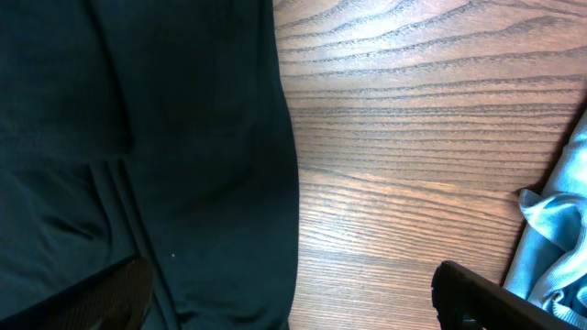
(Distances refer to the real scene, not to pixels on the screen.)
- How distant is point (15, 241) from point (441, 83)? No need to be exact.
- It comes to 33 cm.
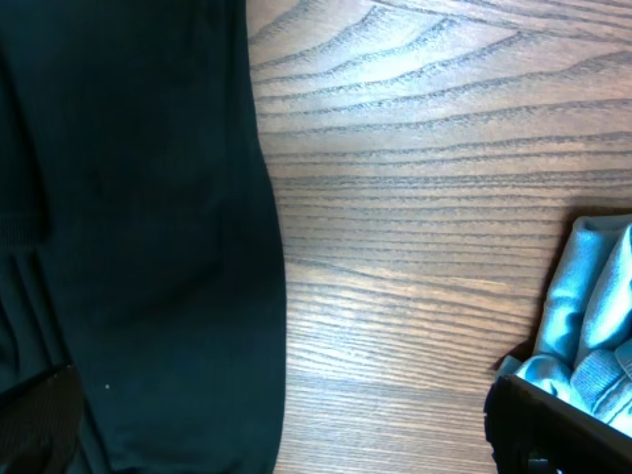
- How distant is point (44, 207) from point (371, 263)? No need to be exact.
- It comes to 16 cm.
